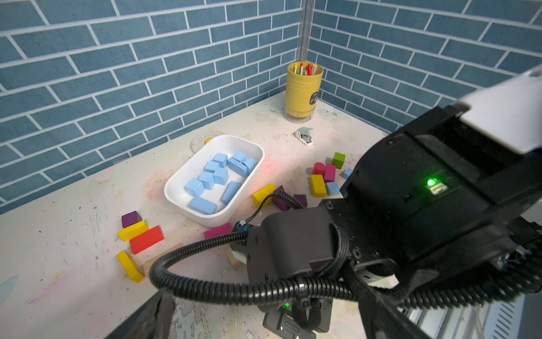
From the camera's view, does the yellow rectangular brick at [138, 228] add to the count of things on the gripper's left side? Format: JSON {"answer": "yes"}
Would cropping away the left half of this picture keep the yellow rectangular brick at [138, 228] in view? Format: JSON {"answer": "no"}
